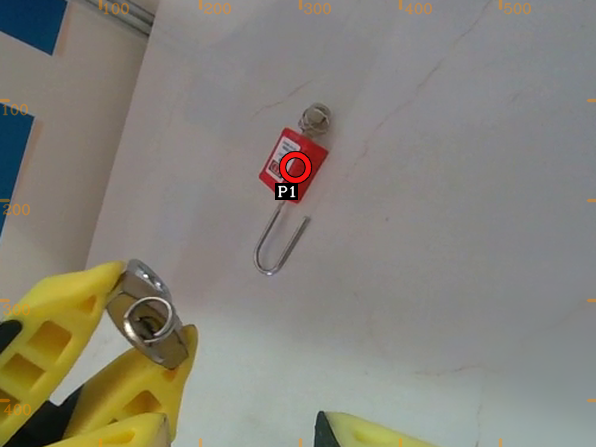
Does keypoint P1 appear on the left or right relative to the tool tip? Right, I think.
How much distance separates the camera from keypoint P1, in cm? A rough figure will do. It's roughly 34 centimeters from the lens.
